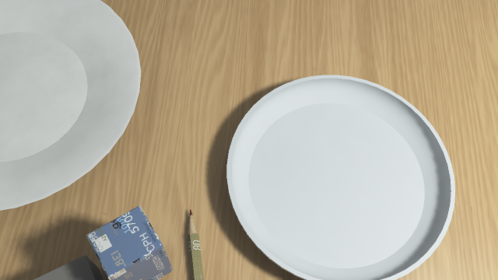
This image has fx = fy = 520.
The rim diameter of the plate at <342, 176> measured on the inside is 0.165 metres.
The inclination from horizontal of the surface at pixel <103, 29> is 22 degrees.
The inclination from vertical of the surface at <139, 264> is 0 degrees.
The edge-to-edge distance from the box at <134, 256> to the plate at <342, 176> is 0.056 metres.
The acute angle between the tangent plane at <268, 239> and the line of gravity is 60 degrees.
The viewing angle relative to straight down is 26 degrees.
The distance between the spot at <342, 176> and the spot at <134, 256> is 0.177 metres.
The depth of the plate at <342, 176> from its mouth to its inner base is 0.017 metres.
